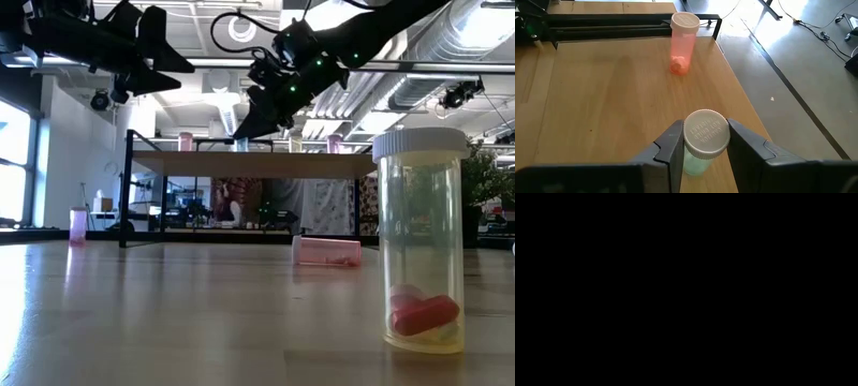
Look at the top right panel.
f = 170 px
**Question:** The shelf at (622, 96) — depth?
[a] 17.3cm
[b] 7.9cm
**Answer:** a

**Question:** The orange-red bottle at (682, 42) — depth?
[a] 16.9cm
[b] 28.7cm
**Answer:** a

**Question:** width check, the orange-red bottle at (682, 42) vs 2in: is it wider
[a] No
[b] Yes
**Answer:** a

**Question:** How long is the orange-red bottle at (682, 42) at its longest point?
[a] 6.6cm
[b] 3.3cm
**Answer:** a

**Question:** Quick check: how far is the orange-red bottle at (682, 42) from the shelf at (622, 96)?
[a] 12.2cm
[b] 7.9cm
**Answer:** b

